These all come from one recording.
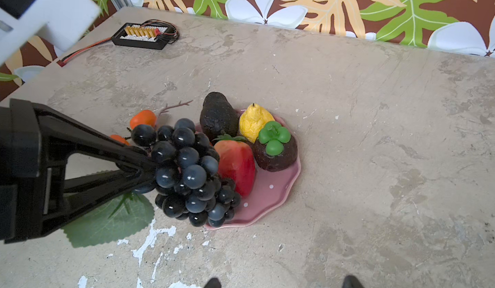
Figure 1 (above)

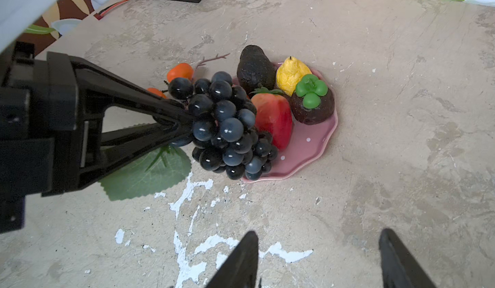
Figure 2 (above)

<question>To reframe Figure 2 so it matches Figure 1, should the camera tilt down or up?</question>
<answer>up</answer>
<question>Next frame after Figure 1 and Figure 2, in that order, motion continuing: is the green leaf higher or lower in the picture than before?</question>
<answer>higher</answer>
